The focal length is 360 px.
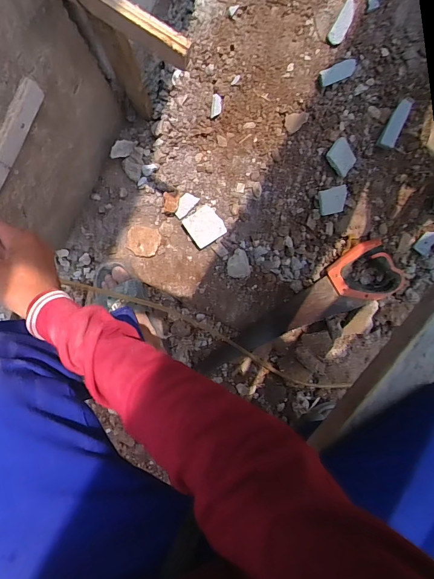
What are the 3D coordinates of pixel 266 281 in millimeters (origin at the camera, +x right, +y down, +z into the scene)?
(112, -18, 799)

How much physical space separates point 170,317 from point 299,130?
0.47 m

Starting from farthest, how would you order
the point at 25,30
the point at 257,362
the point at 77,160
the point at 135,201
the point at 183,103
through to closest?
the point at 257,362
the point at 135,201
the point at 183,103
the point at 77,160
the point at 25,30

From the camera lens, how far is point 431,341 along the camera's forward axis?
453mm

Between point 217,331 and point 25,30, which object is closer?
point 25,30

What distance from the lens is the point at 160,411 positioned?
1.049ft

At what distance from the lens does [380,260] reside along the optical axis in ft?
2.38

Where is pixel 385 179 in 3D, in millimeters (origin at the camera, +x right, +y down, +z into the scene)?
(347, -225, 731)

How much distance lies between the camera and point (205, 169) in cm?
74.2

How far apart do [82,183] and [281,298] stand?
485mm

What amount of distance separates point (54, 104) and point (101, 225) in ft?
1.11

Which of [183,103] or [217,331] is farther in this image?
[217,331]

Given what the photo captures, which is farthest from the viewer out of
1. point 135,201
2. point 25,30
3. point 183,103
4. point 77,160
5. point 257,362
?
point 257,362

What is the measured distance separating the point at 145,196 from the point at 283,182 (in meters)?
0.29

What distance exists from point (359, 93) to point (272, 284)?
0.40 m

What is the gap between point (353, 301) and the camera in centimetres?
78.2

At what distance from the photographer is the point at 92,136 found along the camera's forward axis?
0.62m

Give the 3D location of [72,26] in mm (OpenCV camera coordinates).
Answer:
(-163, -296, 401)

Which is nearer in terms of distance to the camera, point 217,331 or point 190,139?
point 190,139

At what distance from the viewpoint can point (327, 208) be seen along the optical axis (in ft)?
2.39

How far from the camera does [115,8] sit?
33.4 cm

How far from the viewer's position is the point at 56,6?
0.36 m

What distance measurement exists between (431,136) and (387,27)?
20.8cm
